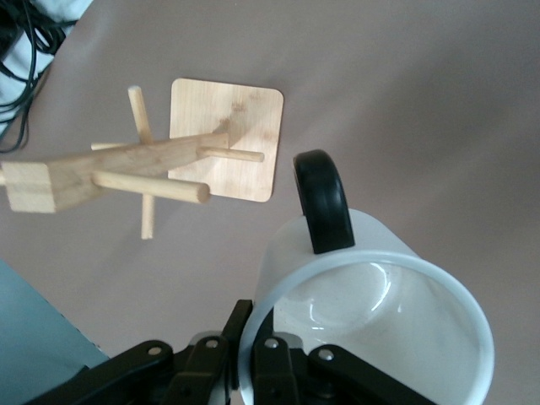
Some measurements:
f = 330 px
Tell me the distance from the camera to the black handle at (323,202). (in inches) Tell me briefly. Maybe 4.6 inches.
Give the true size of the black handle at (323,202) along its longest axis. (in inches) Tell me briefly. Best guess, 1.5 inches.
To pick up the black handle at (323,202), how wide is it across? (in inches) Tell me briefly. Roughly 0.6 inches.
